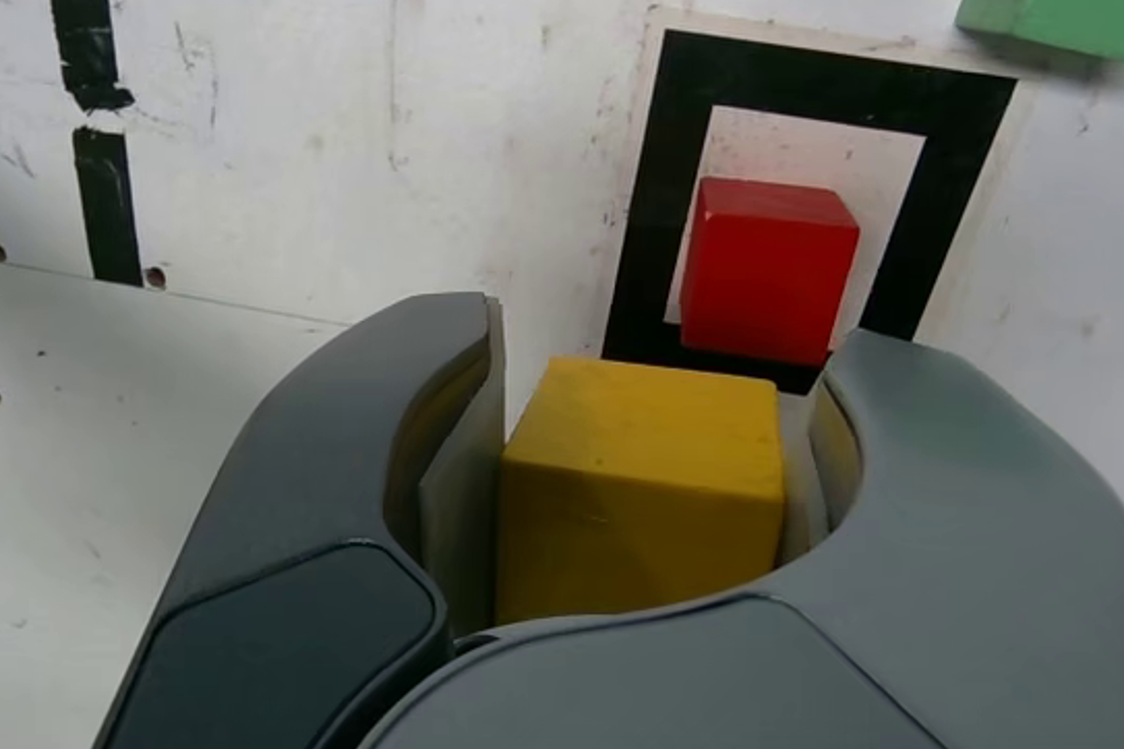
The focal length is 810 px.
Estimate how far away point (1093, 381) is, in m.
0.254
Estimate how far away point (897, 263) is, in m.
0.248
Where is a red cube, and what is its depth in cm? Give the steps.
Pixel: (768, 247)
Edges: (687, 257), (844, 282)
Size in the image = sqrt((844 - 687)^2 + (282 - 257)^2) = 159 px
Physical size: about 4.1 cm
Distance = focal length * physical size / size in the image = 810 * 4.1 / 159 = 20.9 cm
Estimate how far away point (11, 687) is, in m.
0.429
